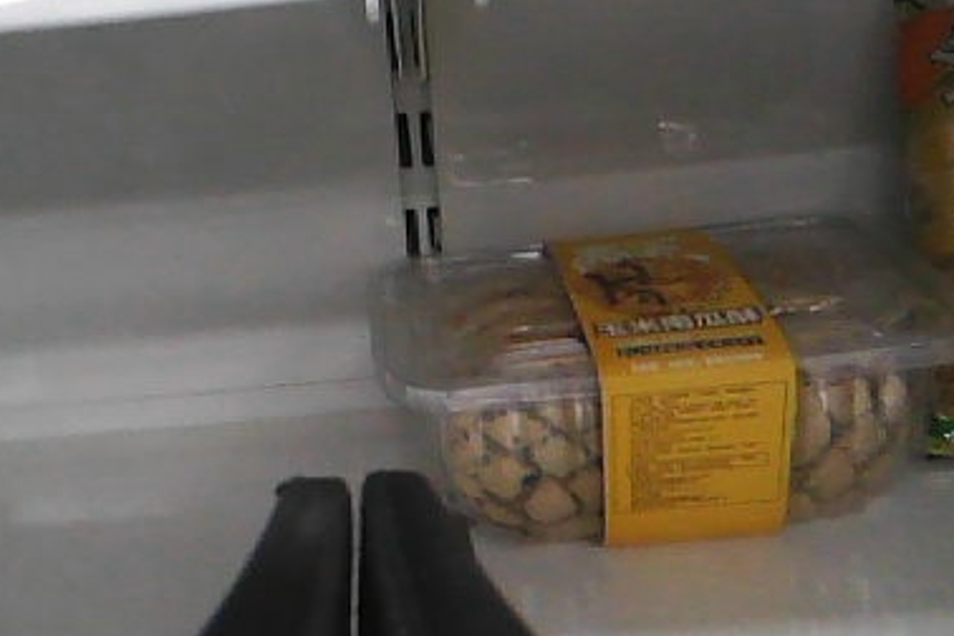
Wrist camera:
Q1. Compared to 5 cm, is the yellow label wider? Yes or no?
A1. yes

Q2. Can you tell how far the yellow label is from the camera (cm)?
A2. 47.1 cm

